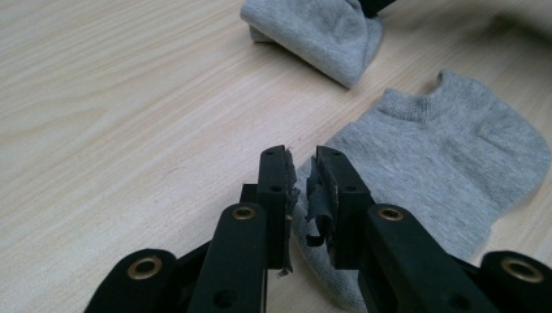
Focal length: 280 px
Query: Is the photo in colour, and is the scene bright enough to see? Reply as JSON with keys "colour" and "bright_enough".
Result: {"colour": true, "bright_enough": true}
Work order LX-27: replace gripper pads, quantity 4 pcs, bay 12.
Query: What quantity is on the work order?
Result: The work order lists a quantity of 4 pcs.
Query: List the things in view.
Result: Grey socks, black gripper, wooden surface
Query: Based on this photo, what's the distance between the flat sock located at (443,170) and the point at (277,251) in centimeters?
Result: 10.7
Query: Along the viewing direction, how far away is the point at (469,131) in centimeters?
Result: 15.0
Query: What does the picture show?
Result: A black robot gripper is over a pale wood-grain surface with a grey sock laid out by its jaws and another grey fabric item bundled behind it.
